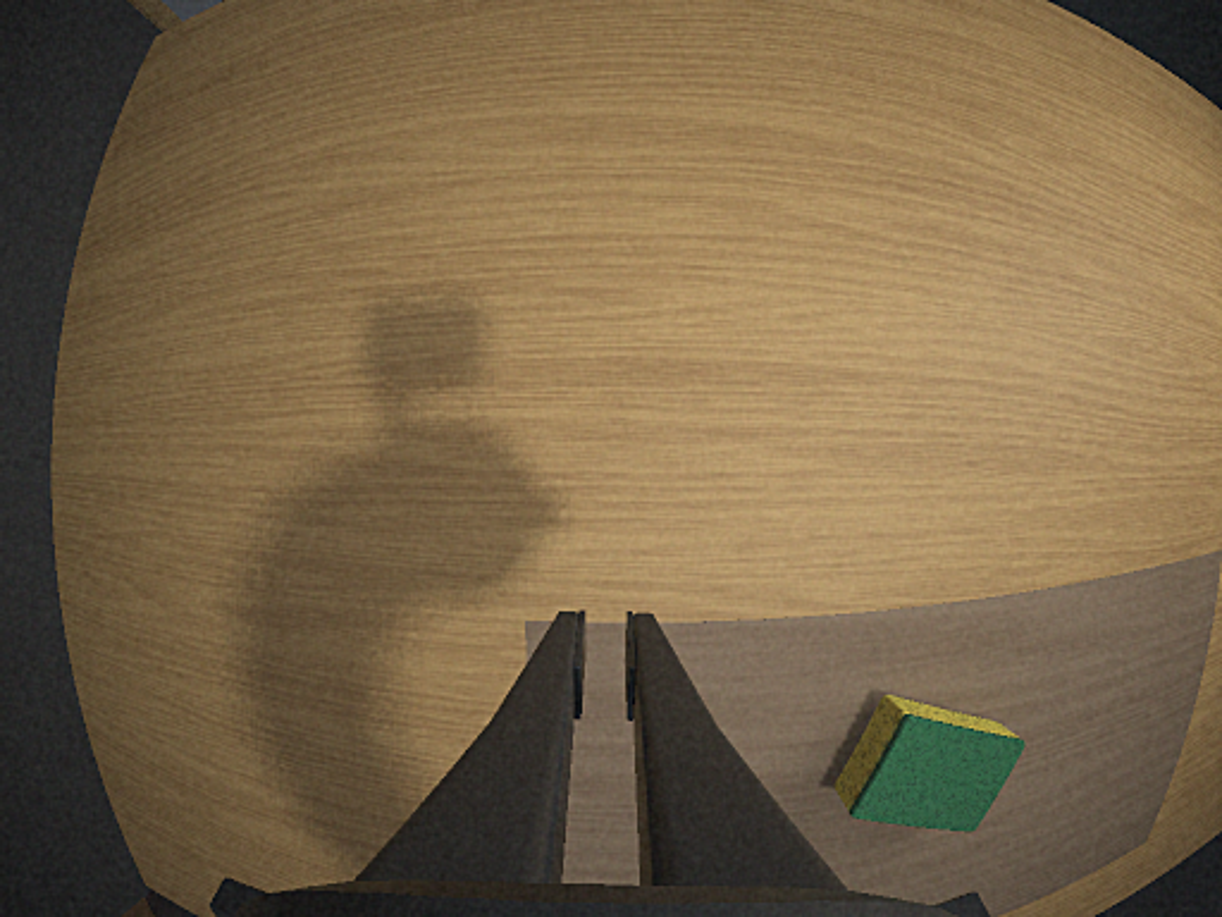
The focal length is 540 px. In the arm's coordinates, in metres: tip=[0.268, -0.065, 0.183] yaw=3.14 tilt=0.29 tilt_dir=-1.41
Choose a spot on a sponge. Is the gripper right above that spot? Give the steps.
Sponge: at (927, 767)
Spot straight below the gripper: (622, 542)
Gap right in the picture ~ 0.172 m
Gap up in the picture ~ -0.125 m
Picture right, in the arm's axes = (cos(yaw), sin(yaw)) = (cos(3.14), sin(3.14)) = (-1.000, 0.002)
Picture up, in the arm's axes = (-sin(yaw), cos(yaw)) = (-0.002, -1.000)
Move = gap right * picture right + gap up * picture up = 0.172 * (-1.000, 0.002) + (-0.125) * (-0.002, -1.000) = (-0.172, 0.125) m
Target = tip + move = (0.268, -0.065) + (-0.172, 0.125) = (0.096, 0.060) m
Length of the move = sqrt((-0.172)**2 + 0.125**2) = 0.213 m
Lined up (within 0.02 m)? 0.213 >= 0.02, so no
